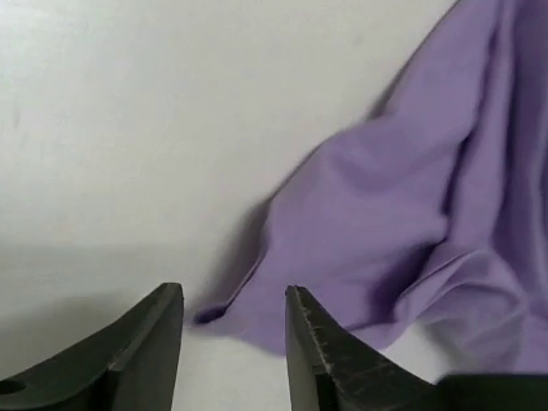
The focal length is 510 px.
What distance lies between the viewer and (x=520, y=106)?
306 millimetres

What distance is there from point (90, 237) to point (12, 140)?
1.55 inches

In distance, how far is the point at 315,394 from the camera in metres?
0.077

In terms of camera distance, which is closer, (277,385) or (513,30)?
(277,385)

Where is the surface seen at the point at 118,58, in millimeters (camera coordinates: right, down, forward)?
(-51, -48, 168)

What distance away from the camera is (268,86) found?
0.209 meters

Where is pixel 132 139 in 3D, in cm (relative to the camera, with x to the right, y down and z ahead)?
(-4.9, -2.3, 17.5)

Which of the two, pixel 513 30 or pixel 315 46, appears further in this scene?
pixel 513 30

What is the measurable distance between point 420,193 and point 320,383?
219 millimetres

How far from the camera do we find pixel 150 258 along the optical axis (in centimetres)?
18.4

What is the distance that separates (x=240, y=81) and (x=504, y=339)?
20.4cm

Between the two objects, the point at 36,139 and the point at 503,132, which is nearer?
the point at 36,139

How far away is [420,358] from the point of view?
312 millimetres

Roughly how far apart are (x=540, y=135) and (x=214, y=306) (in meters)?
0.217

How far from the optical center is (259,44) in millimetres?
205

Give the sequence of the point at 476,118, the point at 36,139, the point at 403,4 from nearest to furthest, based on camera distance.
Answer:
the point at 36,139, the point at 403,4, the point at 476,118

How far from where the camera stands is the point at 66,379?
3.03 inches

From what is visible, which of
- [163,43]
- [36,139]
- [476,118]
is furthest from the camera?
[476,118]

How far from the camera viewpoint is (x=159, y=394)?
0.112 metres

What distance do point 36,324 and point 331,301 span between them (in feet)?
0.448

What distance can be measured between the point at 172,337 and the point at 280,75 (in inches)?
4.84

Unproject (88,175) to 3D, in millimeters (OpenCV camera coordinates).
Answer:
(-61, -10, 166)

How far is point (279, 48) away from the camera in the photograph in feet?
0.692
